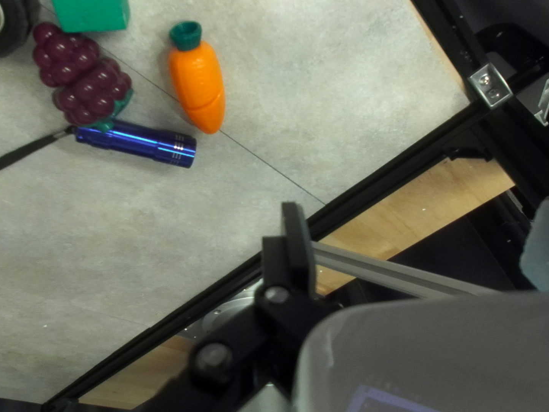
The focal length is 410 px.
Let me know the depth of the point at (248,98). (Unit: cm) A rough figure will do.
32 cm
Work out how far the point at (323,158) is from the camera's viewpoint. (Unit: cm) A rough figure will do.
38 cm
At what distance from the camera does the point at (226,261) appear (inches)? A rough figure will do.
18 in
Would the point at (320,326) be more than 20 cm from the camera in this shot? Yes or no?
No
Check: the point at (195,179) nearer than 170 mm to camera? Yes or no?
No
